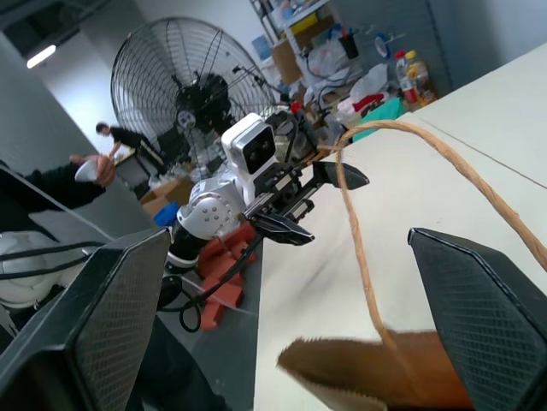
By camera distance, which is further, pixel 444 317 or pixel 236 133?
pixel 236 133

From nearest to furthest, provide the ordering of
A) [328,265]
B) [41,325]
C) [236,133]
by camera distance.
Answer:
[41,325] < [236,133] < [328,265]

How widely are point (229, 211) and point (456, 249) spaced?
32.9 centimetres

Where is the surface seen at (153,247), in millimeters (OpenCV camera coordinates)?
(-30, 11, 89)

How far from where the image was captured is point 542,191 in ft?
1.254

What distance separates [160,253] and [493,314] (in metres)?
0.080

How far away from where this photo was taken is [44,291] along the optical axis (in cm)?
34.5

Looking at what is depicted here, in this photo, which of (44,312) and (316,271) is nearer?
(44,312)

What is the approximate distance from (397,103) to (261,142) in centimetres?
101.5

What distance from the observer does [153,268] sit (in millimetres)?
88

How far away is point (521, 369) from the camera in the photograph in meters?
0.060

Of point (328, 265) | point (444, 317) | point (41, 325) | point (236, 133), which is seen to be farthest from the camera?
point (328, 265)

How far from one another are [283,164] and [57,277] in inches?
10.58

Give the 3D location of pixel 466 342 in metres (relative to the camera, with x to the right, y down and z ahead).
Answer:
(0.044, 0.031, 0.075)

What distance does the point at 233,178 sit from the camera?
1.261 feet

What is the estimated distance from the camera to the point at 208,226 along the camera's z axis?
400mm

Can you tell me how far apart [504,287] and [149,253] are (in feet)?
0.259

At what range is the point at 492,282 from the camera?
0.219ft

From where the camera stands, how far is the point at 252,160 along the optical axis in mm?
333

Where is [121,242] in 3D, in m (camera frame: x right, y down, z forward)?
(-0.035, 0.009, 0.080)

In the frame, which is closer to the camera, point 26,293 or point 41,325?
point 41,325

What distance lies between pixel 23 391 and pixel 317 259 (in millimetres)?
485

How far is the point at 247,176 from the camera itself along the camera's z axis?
34.5 cm
